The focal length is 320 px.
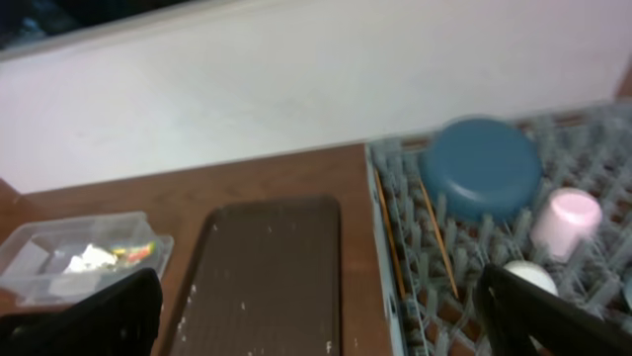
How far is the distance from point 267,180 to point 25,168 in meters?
0.719

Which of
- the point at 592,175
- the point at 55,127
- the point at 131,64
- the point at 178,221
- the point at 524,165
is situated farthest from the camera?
the point at 55,127

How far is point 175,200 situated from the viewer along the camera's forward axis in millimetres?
805

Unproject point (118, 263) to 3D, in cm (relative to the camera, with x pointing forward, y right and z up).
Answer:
(66.0, -40.3, -18.0)

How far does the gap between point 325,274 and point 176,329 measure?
0.278 meters

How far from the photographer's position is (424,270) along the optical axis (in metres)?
0.511

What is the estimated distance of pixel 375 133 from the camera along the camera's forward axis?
2.594 feet

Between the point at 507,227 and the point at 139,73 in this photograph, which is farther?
the point at 139,73

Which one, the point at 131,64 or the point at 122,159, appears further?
the point at 122,159

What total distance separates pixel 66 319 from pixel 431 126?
797 mm

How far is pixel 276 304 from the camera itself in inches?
21.57

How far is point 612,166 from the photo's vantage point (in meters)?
0.576

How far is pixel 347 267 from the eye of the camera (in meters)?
0.568

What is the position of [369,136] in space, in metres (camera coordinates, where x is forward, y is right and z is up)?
(0.798, 0.141, 0.098)

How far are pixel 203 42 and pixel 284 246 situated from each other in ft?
1.449

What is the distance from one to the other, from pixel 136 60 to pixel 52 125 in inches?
12.75

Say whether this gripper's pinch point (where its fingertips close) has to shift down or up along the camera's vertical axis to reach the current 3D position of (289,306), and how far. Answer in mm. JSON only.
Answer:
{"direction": "down", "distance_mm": 183}

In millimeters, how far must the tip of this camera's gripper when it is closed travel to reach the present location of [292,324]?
470

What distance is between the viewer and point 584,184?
0.560 meters

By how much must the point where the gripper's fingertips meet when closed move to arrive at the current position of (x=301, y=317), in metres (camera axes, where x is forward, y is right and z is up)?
(0.427, -0.019, -0.195)

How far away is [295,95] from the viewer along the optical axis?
723 mm

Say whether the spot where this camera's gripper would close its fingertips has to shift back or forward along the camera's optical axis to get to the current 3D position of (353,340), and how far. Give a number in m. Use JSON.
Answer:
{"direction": "forward", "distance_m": 0.385}

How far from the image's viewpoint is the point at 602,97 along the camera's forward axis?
2.318 feet

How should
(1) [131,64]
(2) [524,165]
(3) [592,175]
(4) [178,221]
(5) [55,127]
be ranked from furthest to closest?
(5) [55,127] > (4) [178,221] > (1) [131,64] > (3) [592,175] > (2) [524,165]

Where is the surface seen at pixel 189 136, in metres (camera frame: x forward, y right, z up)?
(0.810, -0.314, 0.100)

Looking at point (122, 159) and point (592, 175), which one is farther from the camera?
point (122, 159)

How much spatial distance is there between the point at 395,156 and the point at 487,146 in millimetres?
178
